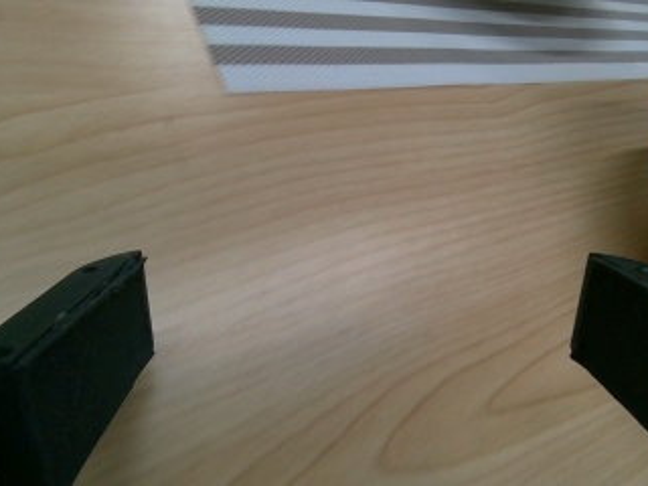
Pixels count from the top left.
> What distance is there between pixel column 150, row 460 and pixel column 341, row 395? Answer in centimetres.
4.9
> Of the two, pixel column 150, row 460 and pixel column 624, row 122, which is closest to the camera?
pixel column 150, row 460
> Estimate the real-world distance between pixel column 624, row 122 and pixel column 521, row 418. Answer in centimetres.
20.3
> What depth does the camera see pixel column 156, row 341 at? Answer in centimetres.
11.0
